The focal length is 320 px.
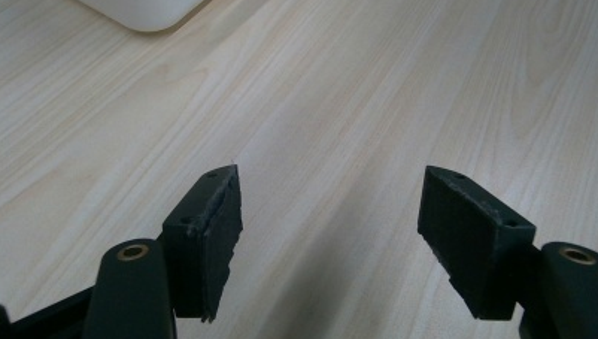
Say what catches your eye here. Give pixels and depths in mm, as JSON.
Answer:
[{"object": "tub", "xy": [140, 6], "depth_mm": 181}]

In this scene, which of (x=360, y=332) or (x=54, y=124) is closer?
(x=360, y=332)

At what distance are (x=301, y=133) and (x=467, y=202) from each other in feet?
0.336

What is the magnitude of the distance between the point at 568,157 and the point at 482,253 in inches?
5.54

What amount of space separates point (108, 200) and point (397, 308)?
0.136 metres

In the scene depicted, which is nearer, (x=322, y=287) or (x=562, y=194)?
(x=322, y=287)

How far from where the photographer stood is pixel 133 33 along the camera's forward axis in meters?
0.195

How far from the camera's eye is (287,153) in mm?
164

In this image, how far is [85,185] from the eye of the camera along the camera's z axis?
152 mm

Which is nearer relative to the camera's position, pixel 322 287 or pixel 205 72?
pixel 322 287

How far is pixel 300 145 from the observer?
165 mm

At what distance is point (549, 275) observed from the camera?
2.41 inches

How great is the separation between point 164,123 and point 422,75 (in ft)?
0.483

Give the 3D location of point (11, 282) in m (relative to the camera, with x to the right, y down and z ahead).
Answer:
(-0.117, 0.046, 0.133)

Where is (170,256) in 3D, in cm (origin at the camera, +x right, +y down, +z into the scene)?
(-2.7, 1.8, 6.9)

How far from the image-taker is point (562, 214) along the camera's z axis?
15.3 cm

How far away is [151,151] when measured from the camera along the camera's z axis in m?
0.161

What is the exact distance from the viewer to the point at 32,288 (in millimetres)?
132
